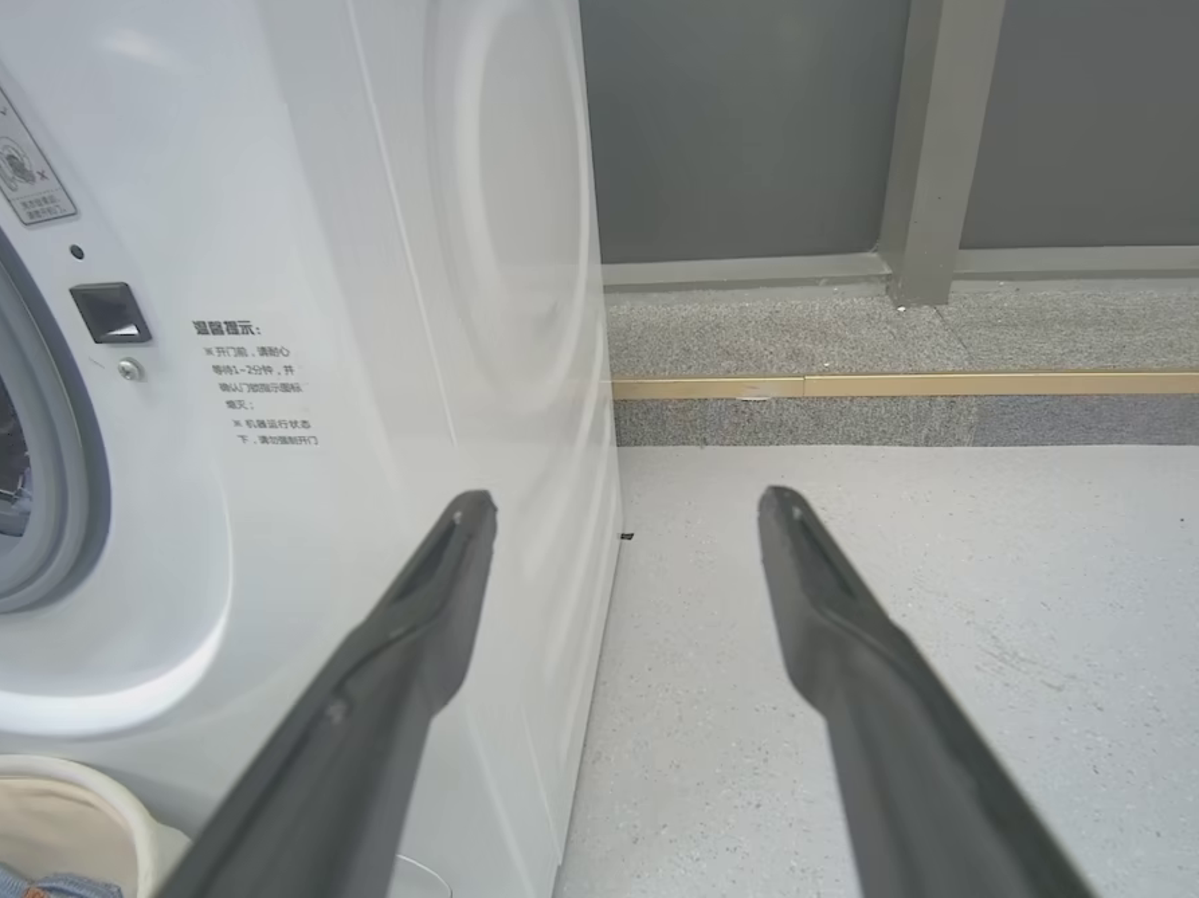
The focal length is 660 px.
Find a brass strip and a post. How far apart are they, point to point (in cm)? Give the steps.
Brass strip: at (1115, 383), depth ≈ 87.4 cm
Post: at (927, 108), depth ≈ 93.1 cm
Gap across the image ≈ 45.7 cm
Depth gap = 93.1 − 87.4 = 5.7 cm
Straight-line distance = √(gap across the image² + depth gap²) = √(45.7² + 5.7²) = 46.1 cm
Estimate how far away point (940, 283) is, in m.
1.054
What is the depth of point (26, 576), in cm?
32.1
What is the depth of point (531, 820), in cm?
40.9
